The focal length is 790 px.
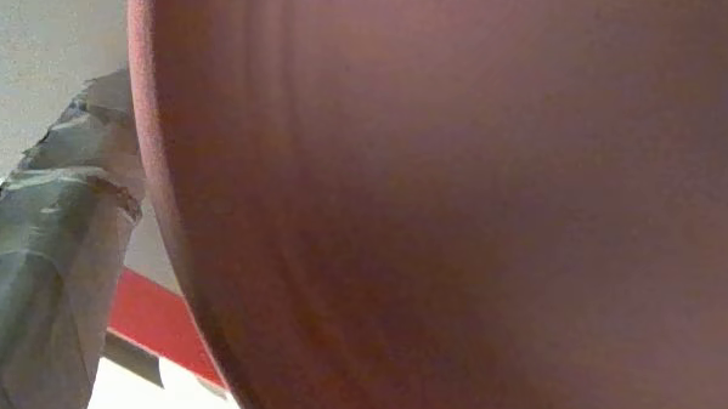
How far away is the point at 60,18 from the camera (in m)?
0.12

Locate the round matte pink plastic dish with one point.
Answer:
(534, 126)

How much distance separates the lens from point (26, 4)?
0.12 m

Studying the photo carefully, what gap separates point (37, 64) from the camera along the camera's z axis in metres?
0.12

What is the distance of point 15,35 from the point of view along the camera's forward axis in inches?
4.81
